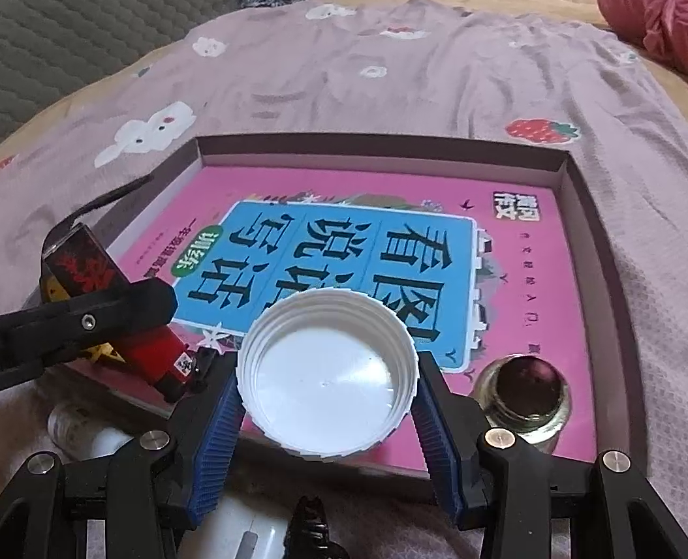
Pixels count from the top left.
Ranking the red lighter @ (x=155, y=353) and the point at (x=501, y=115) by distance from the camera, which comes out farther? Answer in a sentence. The more distant is the point at (x=501, y=115).
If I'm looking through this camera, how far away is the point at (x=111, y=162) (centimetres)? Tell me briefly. Roughly 36.1 cm.
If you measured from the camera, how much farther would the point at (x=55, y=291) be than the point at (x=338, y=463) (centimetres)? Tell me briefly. Close to 4.6 cm.
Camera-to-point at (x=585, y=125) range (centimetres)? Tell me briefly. About 32.6 cm.
